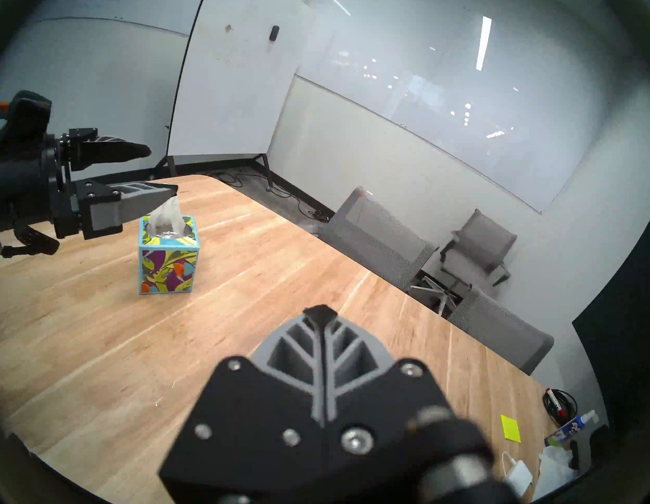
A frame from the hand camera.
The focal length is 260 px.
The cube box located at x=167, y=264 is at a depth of 46.6 cm.
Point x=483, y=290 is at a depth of 189.6 cm.
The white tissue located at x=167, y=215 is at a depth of 46.2 cm.
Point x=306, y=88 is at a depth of 242.9 cm.
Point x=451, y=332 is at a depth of 85.2 cm.
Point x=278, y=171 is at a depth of 290.2 cm.
